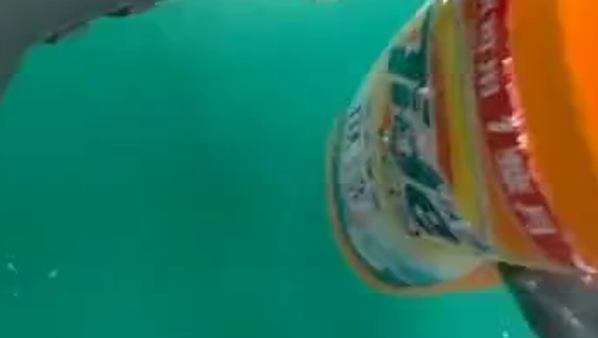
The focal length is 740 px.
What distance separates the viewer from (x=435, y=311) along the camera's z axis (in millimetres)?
402

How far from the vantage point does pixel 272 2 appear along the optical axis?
17.07 inches

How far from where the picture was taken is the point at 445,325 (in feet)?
1.318

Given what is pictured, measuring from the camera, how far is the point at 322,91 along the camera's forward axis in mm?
426

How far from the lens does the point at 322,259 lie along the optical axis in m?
0.369
